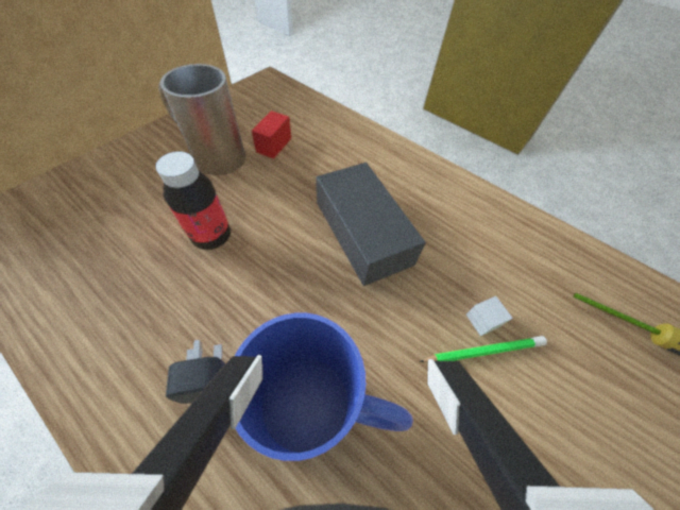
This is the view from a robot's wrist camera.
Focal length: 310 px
The gripper needs to line up with the box @ (368, 223); what side-to-side move does that take? -> Right by 22 millimetres.
Needed: the hand-frame displacement taking the fingertips to the mug @ (204, 117). -> Left by 152 millimetres, up by 176 millimetres and forward by 209 millimetres.
How far ahead of your fingertips is the charger, counting only the way the gripper faces? -> About 84 millimetres.
